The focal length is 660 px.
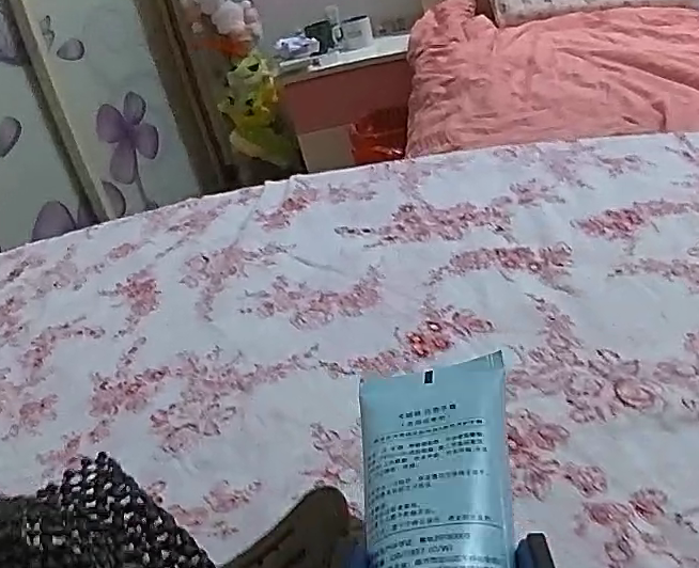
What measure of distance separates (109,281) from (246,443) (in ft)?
0.654

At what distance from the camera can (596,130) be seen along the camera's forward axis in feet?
3.345

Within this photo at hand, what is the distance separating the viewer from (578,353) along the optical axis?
0.229 metres

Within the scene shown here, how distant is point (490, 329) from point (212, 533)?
129 millimetres

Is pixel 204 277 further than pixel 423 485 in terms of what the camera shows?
Yes

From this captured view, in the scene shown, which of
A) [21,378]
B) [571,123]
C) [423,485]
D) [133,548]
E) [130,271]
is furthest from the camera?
[571,123]

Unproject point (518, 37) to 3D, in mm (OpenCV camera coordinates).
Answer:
(411, -649, 1585)

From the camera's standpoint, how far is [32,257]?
47.5 cm

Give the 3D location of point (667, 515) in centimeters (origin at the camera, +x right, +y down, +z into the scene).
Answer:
(8.9, 6.4, 16.2)

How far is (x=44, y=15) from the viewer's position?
1.481m

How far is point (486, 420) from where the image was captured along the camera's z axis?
12.3 centimetres

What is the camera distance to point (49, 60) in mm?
1503

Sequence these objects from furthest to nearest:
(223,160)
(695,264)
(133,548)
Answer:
(223,160) > (695,264) > (133,548)

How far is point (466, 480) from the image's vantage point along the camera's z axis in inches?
4.45

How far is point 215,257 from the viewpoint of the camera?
1.218ft

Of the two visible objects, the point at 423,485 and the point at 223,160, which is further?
the point at 223,160

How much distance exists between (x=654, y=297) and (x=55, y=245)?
424 millimetres

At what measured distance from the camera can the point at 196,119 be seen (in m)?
2.285

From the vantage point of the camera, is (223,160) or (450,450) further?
(223,160)

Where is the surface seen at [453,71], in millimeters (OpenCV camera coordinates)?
(224, -495, 1453)

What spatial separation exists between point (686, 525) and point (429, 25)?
1.855 metres

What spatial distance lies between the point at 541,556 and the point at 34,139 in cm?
164.5

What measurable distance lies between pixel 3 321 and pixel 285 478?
0.278 metres
